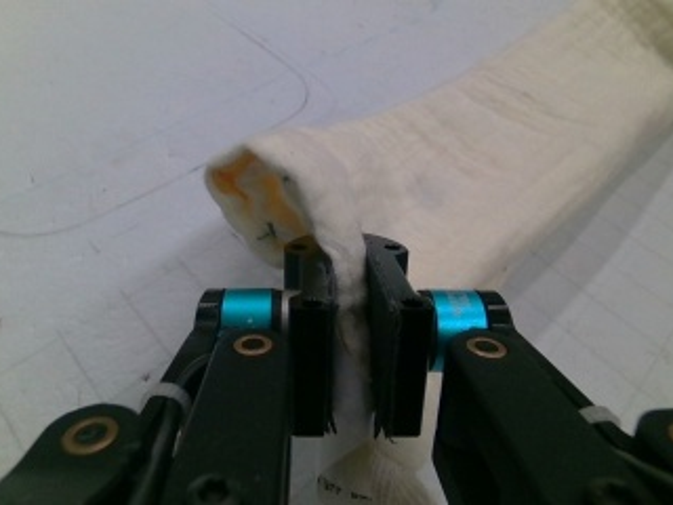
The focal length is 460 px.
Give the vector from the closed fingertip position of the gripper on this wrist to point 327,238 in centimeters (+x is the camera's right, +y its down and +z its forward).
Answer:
(-0.2, -1.1, -1.1)

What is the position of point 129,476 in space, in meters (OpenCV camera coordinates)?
(-0.024, 0.026, 0.051)

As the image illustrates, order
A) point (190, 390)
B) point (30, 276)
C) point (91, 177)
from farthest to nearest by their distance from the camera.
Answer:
point (91, 177) → point (30, 276) → point (190, 390)

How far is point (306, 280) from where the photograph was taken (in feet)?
0.308

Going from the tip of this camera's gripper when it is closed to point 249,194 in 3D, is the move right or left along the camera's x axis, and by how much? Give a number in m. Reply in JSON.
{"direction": "left", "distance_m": 0.023}

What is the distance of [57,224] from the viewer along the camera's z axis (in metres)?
0.142

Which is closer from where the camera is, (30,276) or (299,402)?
(299,402)

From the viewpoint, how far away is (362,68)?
0.745ft

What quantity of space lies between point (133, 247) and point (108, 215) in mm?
17

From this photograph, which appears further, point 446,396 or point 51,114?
point 51,114

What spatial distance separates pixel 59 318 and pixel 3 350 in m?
0.016

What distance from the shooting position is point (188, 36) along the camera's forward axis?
21.9 centimetres

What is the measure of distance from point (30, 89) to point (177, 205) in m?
0.090

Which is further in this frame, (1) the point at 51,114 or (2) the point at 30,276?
(1) the point at 51,114

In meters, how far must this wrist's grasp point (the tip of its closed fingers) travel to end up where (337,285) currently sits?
0.015

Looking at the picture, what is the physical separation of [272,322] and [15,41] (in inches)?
8.13

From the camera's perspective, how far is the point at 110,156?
164 mm

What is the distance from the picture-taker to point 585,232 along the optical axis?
183 mm

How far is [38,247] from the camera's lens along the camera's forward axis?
136mm

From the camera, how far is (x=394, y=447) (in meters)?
0.097

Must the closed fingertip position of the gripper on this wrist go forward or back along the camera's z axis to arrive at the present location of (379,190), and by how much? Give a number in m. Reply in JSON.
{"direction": "forward", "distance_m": 0.056}

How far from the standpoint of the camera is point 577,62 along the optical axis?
0.748ft

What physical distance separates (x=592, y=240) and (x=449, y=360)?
0.440ft

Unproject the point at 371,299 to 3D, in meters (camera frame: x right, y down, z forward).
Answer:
(0.007, 0.010, 0.096)

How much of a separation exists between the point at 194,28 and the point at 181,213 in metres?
0.123

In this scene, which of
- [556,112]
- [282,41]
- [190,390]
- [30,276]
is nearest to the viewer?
[190,390]

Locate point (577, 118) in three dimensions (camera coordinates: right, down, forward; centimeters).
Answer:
(10.2, -5.7, 20.3)
